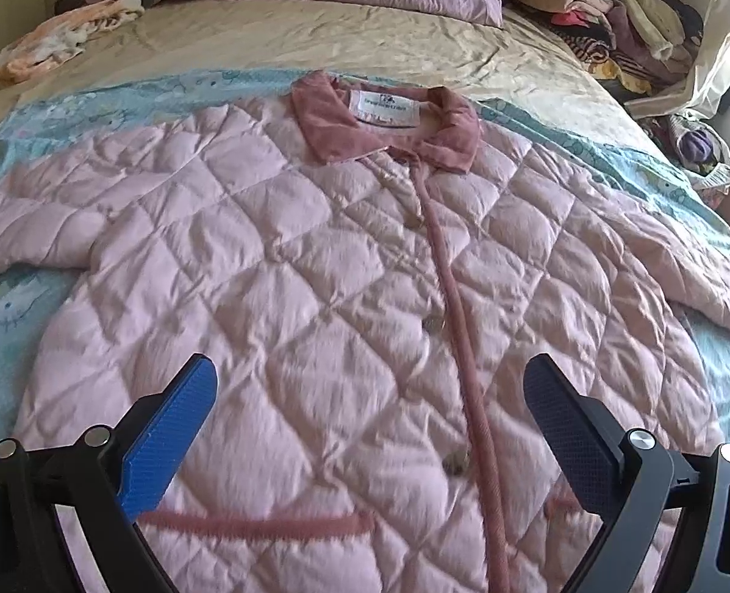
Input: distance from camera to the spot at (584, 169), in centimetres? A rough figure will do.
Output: Depth: 42 centimetres.
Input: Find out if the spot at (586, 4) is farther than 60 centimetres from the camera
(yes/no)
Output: yes
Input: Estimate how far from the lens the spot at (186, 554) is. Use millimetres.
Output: That's 142 millimetres.
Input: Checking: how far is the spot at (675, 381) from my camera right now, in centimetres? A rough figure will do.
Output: Roughly 24 centimetres from the viewpoint.
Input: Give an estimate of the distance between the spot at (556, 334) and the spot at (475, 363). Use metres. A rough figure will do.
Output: Best guess: 0.08 metres.
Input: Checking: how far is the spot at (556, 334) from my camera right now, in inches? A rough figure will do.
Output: Maybe 10 inches.
